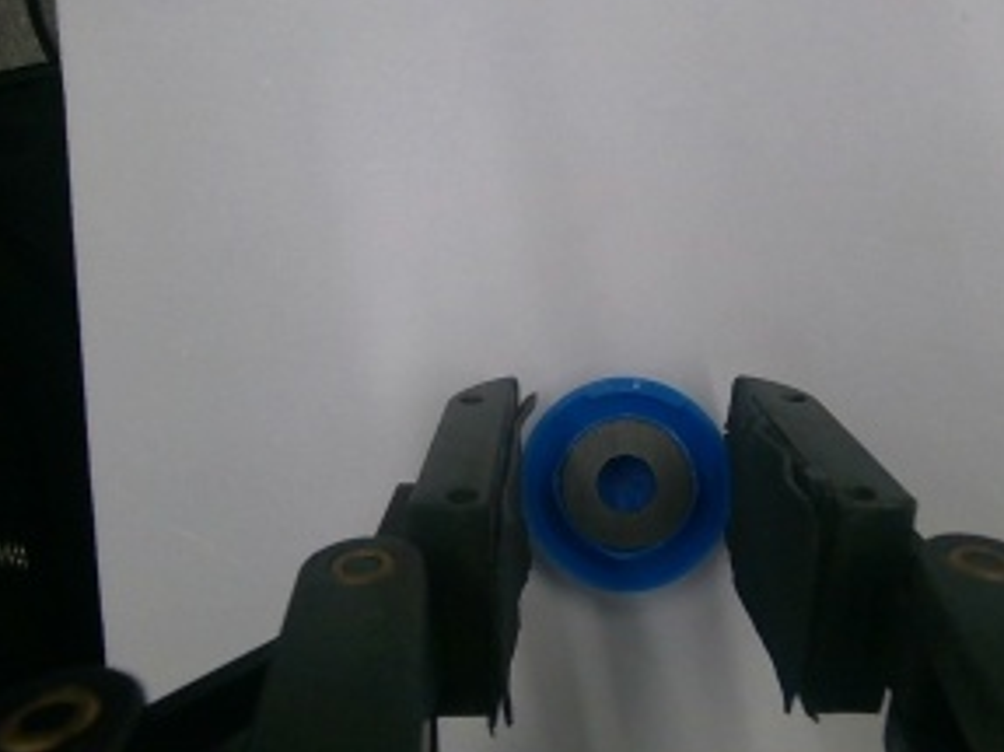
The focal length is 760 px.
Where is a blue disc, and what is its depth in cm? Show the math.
Pixel: (624, 452)
Opposite edges: (626, 379), (626, 589)
Span in pixels = 589 - 379 = 210 px
Actual span ≈ 2.5 cm
Depth = focal length · actual span / span in pixels = 760 · 2.5 / 210 = 9.0 cm
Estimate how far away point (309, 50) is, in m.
0.12
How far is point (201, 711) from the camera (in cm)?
6.0
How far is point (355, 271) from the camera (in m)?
0.12
